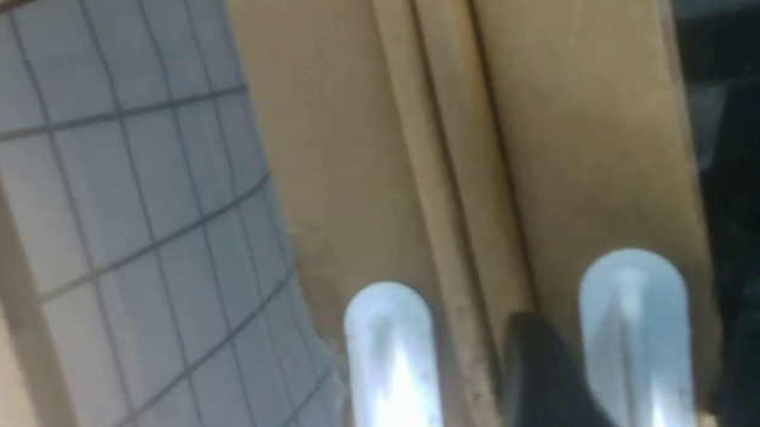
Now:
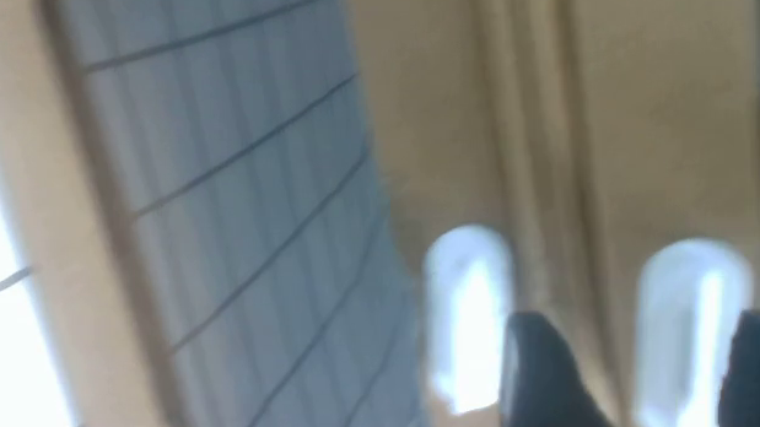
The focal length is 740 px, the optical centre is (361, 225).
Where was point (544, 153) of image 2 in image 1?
[465, 196]
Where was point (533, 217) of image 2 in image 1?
[458, 269]
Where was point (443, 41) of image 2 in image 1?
[351, 74]
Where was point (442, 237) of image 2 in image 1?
[360, 294]
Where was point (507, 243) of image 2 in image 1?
[432, 300]
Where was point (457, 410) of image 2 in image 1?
out of view
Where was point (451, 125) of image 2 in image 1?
[364, 167]
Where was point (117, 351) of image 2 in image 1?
out of view
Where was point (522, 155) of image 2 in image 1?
[442, 198]
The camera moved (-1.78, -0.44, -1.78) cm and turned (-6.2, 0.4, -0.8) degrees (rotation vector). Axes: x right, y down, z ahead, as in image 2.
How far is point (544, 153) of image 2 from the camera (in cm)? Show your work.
In image 1: (465, 196)
Lens distortion: small
Without the rotation = (465, 196) rotated by (6.2, -0.4, 0.8) degrees = (462, 117)
Parallax in x = 462 - 544 = -82 px
Pixels from centre = 462 - 361 = 101 px
Depth = (focal length * move right - pixels from centre * move ahead) / parallax = (740 * (-1.78) - 101 * (-1.78)) / (-82) = (-1317.2 - (-179.78)) / (-82) = -1137.42 / (-82) = 13.9 cm
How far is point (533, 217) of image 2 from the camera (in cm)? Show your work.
In image 1: (458, 269)
Lens distortion: small
Without the rotation = (458, 269) rotated by (6.2, -0.4, 0.8) degrees = (453, 190)
Parallax in x = 453 - 533 = -80 px
Pixels from centre = 453 - 361 = 92 px
Depth = (focal length * move right - pixels from centre * move ahead) / parallax = (740 * (-1.78) - 92 * (-1.78)) / (-80) = (-1317.2 - (-163.76)) / (-80) = -1153.44 / (-80) = 14.4 cm
